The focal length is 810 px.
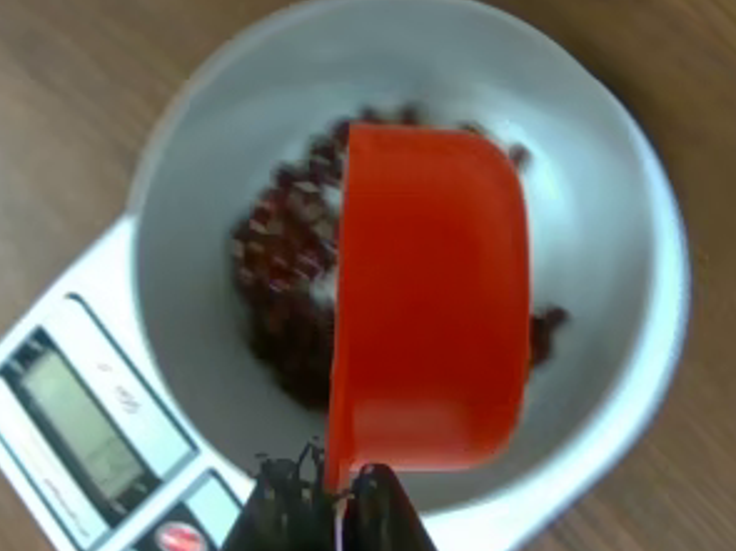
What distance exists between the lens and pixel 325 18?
18.9cm

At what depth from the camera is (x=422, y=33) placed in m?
0.196

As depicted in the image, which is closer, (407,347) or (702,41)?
(407,347)

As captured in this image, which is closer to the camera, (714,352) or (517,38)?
(517,38)

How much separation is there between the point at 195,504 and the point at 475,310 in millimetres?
154

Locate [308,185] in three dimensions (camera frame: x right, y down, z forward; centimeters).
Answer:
(-1.7, -2.6, 22.8)

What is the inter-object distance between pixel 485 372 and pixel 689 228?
148mm

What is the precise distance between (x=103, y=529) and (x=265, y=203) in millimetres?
121

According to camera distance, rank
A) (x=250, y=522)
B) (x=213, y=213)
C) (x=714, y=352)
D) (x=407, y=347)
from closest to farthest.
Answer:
(x=250, y=522) < (x=407, y=347) < (x=213, y=213) < (x=714, y=352)

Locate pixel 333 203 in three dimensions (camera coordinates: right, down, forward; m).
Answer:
(-0.010, -0.021, 0.227)

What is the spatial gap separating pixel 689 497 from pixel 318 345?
0.120m

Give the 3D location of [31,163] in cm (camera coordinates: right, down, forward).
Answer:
(-12.5, -4.2, 29.3)

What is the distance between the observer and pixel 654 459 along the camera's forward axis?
0.249 metres

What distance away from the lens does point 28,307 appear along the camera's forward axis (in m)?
0.289

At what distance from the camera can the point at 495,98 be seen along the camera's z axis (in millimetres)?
213

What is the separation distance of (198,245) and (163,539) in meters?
0.103

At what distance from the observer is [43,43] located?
0.973 feet

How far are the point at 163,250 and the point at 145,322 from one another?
1.9 cm

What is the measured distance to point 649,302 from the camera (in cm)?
17.3

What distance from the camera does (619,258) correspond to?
19.5cm

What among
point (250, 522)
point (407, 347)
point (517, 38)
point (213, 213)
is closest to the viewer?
point (250, 522)

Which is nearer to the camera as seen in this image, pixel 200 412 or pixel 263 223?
pixel 200 412

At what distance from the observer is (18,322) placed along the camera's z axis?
11.39 inches
